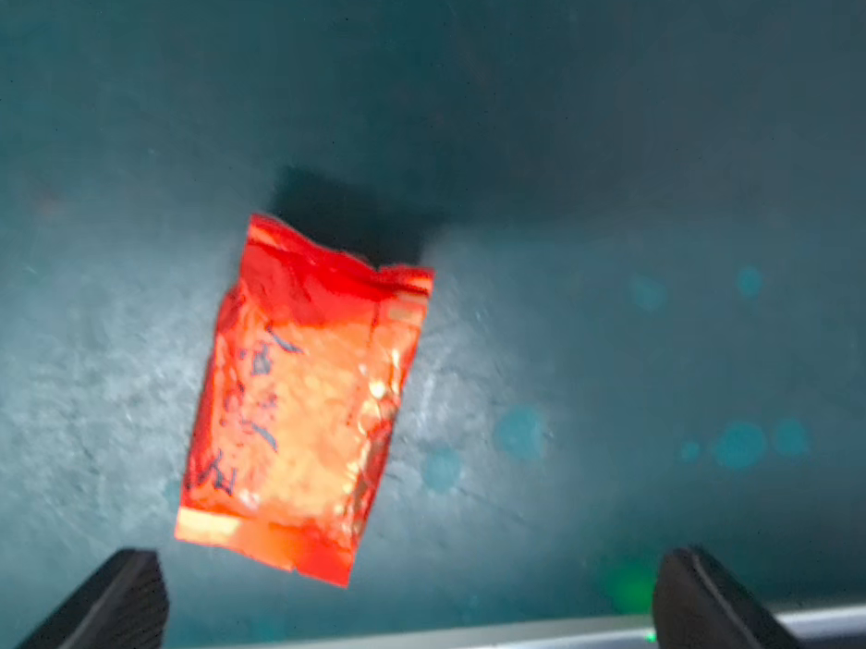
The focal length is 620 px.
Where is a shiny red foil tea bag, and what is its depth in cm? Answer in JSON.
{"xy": [318, 318], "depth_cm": 17.4}
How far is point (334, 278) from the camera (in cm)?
17.5
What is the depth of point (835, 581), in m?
0.228
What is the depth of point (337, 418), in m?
0.178
